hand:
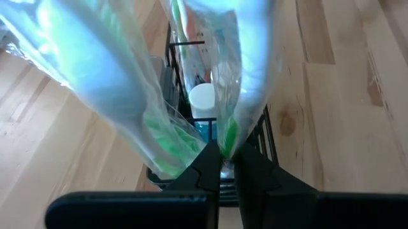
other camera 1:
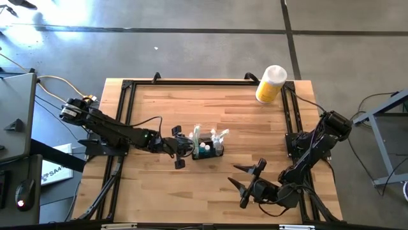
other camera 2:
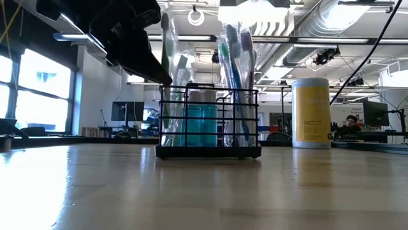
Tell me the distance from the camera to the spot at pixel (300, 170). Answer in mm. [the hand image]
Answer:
209mm
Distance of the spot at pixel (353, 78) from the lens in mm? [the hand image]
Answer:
263mm
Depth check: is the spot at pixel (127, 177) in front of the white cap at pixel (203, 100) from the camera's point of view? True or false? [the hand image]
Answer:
false
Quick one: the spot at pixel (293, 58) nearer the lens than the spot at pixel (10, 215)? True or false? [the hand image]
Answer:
false
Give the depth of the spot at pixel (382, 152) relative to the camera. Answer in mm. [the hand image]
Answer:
212mm
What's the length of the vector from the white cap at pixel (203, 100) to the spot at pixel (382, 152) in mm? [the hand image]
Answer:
206mm
